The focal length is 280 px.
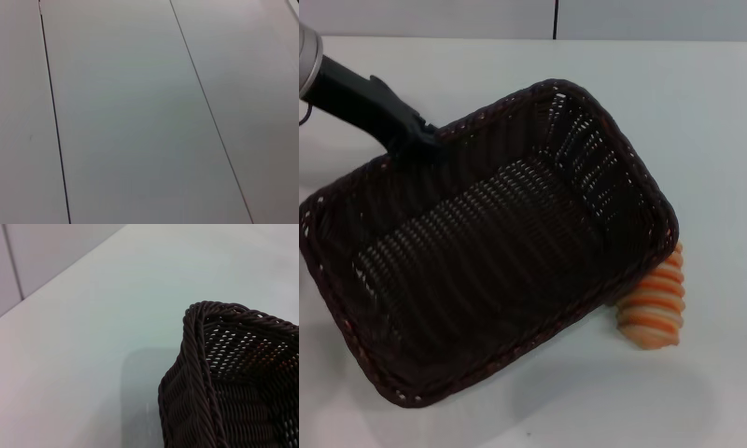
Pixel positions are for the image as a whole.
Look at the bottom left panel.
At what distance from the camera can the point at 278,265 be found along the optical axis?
0.525 meters

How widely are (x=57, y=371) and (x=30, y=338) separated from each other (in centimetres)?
6.6

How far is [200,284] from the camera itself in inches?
18.19

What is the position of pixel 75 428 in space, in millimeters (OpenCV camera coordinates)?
(-75, 98, 307)

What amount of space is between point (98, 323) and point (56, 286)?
0.309ft

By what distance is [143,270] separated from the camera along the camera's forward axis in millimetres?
465

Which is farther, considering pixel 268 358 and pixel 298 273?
pixel 298 273

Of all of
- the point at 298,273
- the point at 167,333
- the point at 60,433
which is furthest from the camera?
the point at 298,273

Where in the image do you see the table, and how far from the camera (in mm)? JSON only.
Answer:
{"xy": [93, 340], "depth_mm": 374}

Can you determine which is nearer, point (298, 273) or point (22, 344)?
point (22, 344)

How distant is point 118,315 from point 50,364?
115 millimetres

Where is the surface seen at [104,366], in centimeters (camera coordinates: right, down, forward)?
(-5.2, 3.7, 35.4)

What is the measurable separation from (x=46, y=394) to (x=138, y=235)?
1.088 ft

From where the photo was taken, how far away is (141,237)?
20.30 inches

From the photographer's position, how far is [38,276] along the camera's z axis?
0.398m

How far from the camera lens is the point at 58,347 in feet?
1.192

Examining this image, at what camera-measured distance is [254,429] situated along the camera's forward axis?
1.080 feet

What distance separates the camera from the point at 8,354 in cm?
35.5
